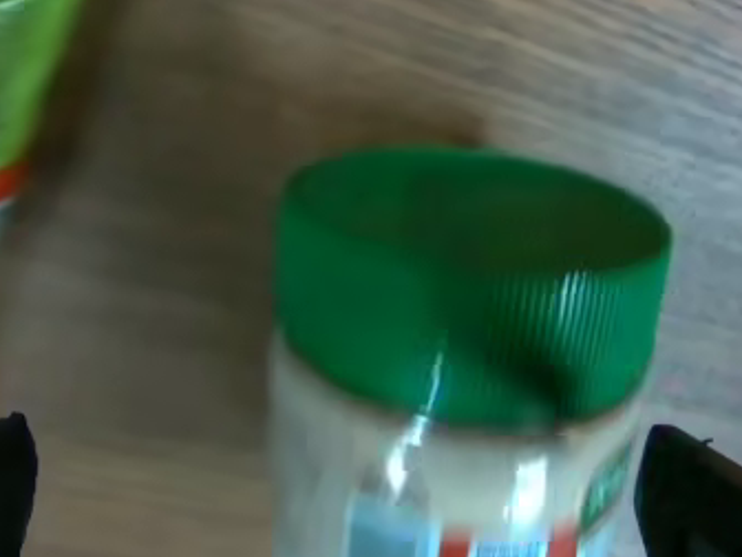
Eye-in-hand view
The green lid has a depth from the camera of 9.8cm.
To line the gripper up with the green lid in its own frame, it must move 2.0cm up.
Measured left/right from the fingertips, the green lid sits 1.6cm right.
